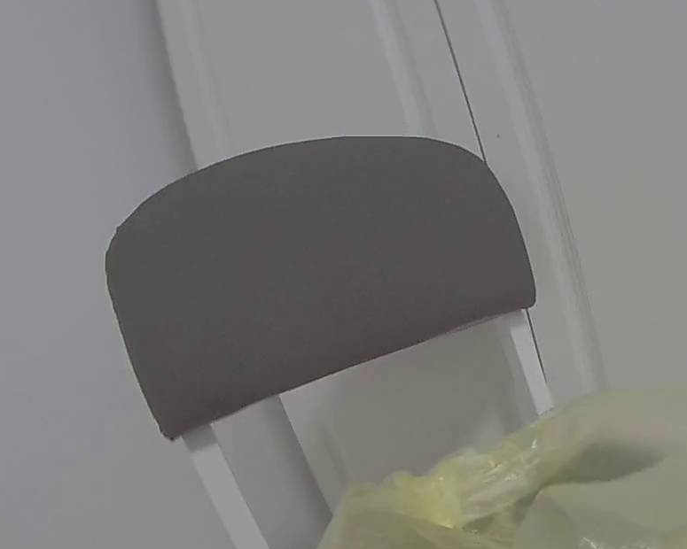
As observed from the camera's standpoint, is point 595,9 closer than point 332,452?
Yes

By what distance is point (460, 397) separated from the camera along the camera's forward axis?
57.7 cm

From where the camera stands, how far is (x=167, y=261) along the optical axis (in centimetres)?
37.3

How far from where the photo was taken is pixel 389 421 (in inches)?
24.76

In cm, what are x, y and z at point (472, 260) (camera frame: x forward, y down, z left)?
(44.5, -1.6, -12.3)

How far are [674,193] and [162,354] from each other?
52.9 cm

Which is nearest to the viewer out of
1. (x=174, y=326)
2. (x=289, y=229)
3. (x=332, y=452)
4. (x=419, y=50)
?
(x=174, y=326)

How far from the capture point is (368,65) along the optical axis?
0.592 metres

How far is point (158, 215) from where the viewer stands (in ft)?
1.260

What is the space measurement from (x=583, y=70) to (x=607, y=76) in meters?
0.028

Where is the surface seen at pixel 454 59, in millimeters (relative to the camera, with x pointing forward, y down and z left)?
(545, -262, -116)

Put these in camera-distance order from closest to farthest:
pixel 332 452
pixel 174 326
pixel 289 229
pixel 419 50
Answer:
pixel 174 326
pixel 289 229
pixel 419 50
pixel 332 452

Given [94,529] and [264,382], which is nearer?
[264,382]

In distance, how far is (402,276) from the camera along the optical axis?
421 millimetres

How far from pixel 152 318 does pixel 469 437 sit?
0.421 metres

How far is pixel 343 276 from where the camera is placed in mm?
407

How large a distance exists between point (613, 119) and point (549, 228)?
0.483 ft

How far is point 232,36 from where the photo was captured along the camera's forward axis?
0.679m

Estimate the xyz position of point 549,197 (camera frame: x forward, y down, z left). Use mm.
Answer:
(507, -98, -228)

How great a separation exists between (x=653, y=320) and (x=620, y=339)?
47 mm

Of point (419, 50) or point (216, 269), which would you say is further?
point (419, 50)

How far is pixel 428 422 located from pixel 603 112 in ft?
1.480

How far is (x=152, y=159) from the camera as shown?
880mm
